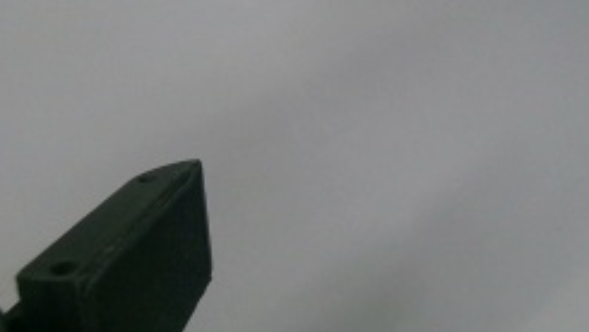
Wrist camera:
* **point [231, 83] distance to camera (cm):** 21
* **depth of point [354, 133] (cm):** 19
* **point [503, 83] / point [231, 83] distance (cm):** 11
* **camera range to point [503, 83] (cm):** 19
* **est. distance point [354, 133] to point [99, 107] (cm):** 10
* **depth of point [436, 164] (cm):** 18
